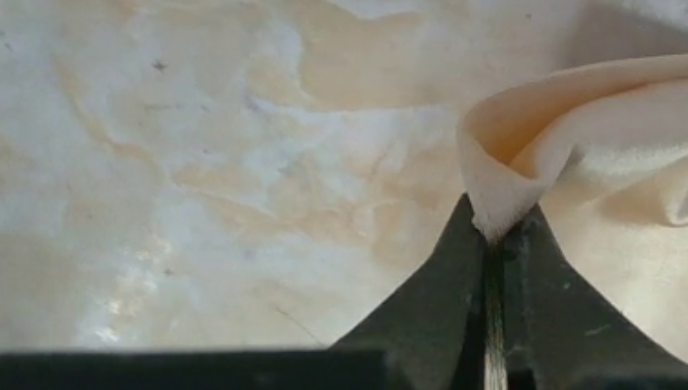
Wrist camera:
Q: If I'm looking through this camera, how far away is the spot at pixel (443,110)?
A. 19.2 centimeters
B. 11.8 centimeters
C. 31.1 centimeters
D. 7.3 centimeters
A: A
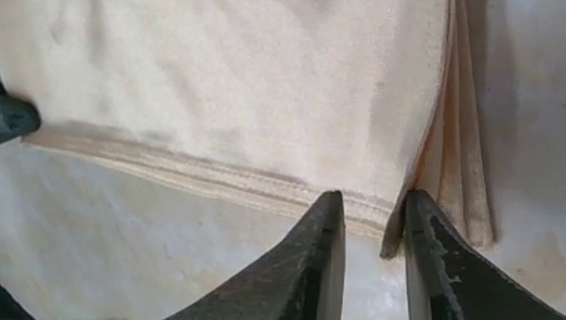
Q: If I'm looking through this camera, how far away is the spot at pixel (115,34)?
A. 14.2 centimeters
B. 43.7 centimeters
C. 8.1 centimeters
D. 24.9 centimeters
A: D
